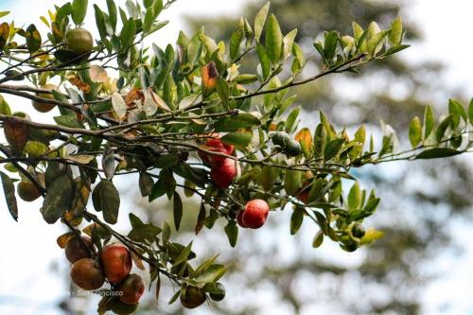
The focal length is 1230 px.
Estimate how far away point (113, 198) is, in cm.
118.1
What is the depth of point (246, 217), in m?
1.189
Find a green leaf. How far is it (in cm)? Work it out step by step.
Location: (273, 40)
Edges: (271, 14), (275, 63)
Span in pixels = sqrt((275 - 271)^2 + (63 - 14)^2) = 49 px
Physical span: about 4.5 cm
Distance = focal length * physical span / span in pixels = 1230 * 4.5 / 49 = 113.0 cm
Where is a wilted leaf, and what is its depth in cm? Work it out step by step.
Location: (57, 199)
Edges: (47, 222), (66, 174)
Span in pixels = sqrt((66 - 47)^2 + (222 - 174)^2) = 52 px
Physical span: about 4.9 cm
Distance = focal length * physical span / span in pixels = 1230 * 4.9 / 52 = 115.9 cm
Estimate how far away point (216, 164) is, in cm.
117.9
